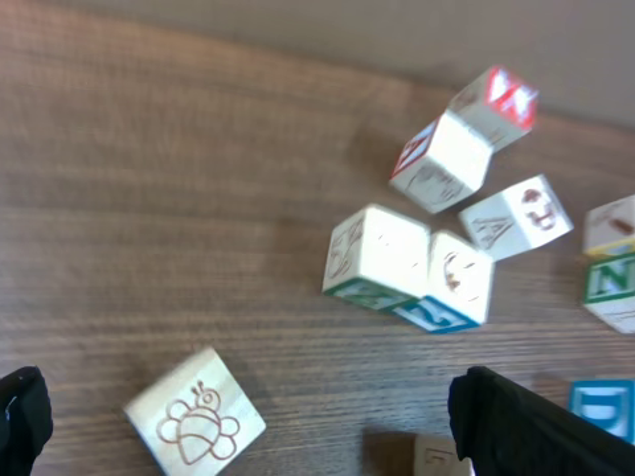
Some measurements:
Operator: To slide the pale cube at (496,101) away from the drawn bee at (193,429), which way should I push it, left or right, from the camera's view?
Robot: right
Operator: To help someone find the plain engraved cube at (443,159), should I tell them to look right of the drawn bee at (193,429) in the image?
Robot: yes
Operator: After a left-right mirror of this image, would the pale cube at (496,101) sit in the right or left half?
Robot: left
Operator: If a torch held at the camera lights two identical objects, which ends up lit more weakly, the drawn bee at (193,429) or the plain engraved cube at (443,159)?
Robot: the plain engraved cube
